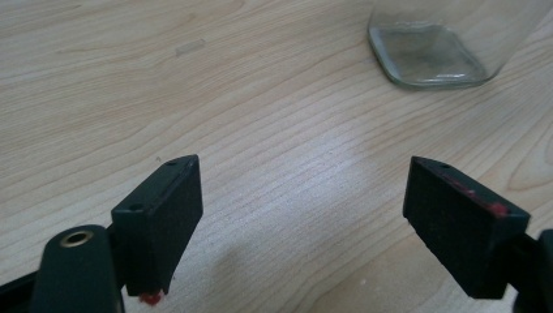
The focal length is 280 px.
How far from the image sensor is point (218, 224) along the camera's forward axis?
12.5cm

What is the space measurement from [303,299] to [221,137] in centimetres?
8.8

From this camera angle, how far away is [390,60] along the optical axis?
190 mm

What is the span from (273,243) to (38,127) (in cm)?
14.5

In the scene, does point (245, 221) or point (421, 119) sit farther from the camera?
point (421, 119)

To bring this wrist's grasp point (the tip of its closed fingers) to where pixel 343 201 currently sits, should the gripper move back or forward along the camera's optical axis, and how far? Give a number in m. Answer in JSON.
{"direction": "forward", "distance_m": 0.019}

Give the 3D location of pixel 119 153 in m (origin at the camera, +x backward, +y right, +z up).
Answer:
(-0.146, -0.082, 0.002)

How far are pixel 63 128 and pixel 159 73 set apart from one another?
0.063m

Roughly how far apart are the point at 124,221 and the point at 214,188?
0.241 ft

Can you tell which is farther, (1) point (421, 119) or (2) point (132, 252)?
(1) point (421, 119)

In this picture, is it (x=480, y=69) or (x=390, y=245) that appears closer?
(x=390, y=245)

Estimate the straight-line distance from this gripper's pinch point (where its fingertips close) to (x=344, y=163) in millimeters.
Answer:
40

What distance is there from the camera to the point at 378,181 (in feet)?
0.453

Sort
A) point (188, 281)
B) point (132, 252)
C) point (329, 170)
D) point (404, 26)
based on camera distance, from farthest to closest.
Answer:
point (404, 26) > point (329, 170) > point (188, 281) > point (132, 252)

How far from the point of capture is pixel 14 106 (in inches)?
6.45

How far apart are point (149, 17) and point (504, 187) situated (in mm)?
256

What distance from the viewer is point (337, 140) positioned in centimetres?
15.2

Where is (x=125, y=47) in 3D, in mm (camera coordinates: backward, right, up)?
(-196, -105, 76)

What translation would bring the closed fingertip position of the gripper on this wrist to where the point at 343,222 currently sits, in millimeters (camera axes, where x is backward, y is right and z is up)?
(-13, 20, -22)

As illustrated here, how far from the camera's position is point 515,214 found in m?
0.060

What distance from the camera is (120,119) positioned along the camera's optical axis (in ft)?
0.523

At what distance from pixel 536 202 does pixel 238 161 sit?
5.68 inches

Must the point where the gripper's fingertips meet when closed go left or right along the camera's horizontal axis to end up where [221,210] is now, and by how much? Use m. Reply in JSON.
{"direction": "left", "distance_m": 0.035}

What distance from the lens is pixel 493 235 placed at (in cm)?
6.1

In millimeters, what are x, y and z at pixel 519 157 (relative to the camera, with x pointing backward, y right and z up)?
(-147, 127, 0)

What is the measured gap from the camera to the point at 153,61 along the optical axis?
188 mm

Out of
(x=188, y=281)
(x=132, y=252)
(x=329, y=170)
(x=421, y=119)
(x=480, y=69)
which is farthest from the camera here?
(x=480, y=69)
